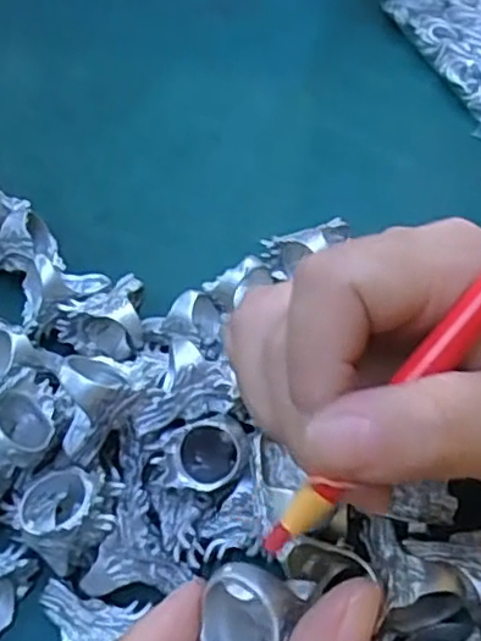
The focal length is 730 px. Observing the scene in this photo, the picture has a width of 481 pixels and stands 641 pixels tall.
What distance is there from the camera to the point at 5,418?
0.266 m

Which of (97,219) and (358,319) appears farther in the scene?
(97,219)

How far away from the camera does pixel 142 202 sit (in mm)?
355

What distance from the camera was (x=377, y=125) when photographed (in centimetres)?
36.3

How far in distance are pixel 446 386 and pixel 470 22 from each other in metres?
0.272

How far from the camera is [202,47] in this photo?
40.4cm

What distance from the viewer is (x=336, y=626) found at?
0.176 m

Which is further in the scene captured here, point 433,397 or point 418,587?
point 418,587

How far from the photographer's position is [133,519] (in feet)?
0.835

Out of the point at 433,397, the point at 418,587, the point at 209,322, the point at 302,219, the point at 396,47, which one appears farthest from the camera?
the point at 396,47

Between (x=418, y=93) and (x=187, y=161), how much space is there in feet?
0.408

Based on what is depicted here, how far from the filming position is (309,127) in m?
0.366

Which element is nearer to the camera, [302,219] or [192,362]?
[192,362]

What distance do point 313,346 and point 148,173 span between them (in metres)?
0.219

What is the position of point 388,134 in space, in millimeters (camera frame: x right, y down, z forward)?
(74, -93, 360)

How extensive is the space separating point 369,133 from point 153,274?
5.15 inches

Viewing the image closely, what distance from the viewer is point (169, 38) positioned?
0.409m

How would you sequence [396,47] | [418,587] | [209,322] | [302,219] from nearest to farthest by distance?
[418,587], [209,322], [302,219], [396,47]

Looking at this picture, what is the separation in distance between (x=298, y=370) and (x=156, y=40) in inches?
11.81

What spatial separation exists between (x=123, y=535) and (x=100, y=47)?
0.280 metres

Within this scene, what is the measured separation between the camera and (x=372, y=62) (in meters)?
0.385

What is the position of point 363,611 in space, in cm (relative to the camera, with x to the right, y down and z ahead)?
(2.9, 6.7, 17.7)

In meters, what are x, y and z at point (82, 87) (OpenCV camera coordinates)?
(-0.087, -0.129, 0.398)
